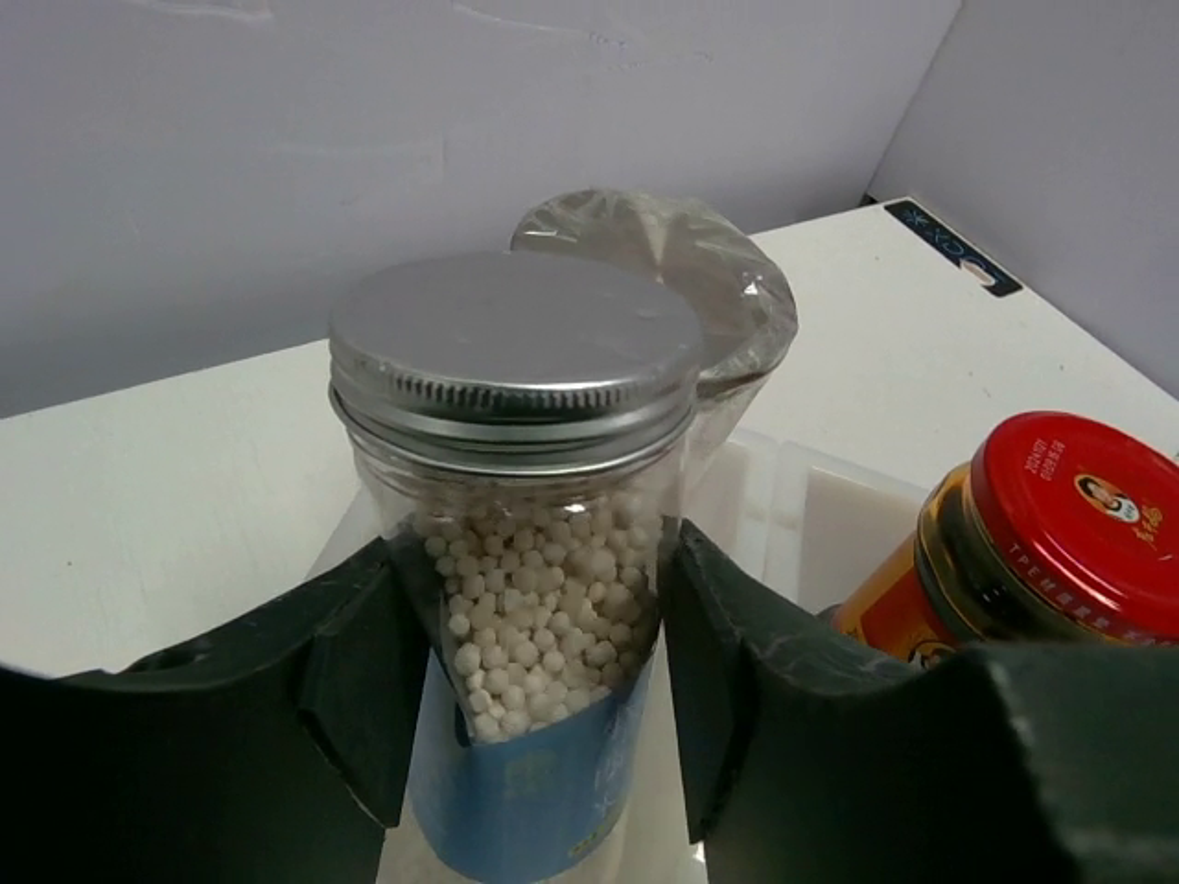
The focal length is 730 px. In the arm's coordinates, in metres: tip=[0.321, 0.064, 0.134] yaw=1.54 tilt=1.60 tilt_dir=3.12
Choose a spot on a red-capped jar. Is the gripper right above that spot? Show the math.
Red-capped jar: pixel (1069, 535)
Where the gripper would land: (549, 530)
Error right in the picture ≈ 0.116 m
Error up in the picture ≈ 0.008 m
Picture right, in the arm's axes = (cos(yaw), sin(yaw)) = (cos(1.54), sin(1.54)) = (0.031, 1.000)
Picture up, in the arm's axes = (-sin(yaw), cos(yaw)) = (-1.000, 0.031)
Move = error right × picture right + error up × picture up = 0.116 × (0.031, 1.000) + 0.008 × (-1.000, 0.031) = (-0.004, 0.116) m
Goal = tip + move = (0.321, 0.064) + (-0.004, 0.116) = (0.317, 0.180) m
Length of the move = √((-0.004)² + 0.116²) = 0.116 m
Lined up (within 0.02 m)? 0.116 ≥ 0.02, so no
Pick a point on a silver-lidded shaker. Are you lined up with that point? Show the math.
Silver-lidded shaker: pixel (525, 610)
Where the gripper would land: (549, 530)
Error right in the picture ≈ -0.007 m
Error up in the picture ≈ -0.029 m
Picture right, in the arm's axes = (cos(yaw), sin(yaw)) = (cos(1.54), sin(1.54)) = (0.031, 1.000)
Picture up, in the arm's axes = (-sin(yaw), cos(yaw)) = (-1.000, 0.031)
Move = error right × picture right + error up × picture up = -0.007 × (0.031, 1.000) + (-0.029) × (-1.000, 0.031) = (0.029, -0.008) m
Goal = tip + move = (0.321, 0.064) + (0.029, -0.008) = (0.350, 0.056) m
Length of the move = √(0.029² + (-0.008)²) = 0.030 m
Lined up (within 0.02 m)? 0.030 ≥ 0.02, so no
